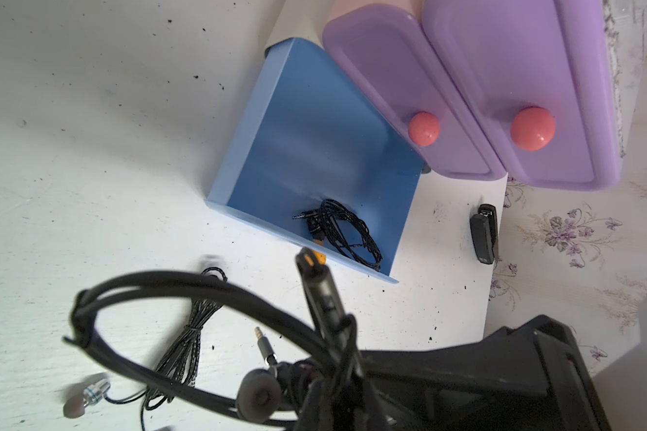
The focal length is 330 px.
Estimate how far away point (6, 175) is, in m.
0.177
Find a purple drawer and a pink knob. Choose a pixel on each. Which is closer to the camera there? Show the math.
Purple drawer: pixel (511, 19), depth ~ 14.9 cm
Pink knob: pixel (533, 124), depth ~ 19.3 cm
Compare the depths: 14.9 < 19.3
Answer: purple drawer
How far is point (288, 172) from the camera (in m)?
0.299
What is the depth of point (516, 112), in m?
0.203
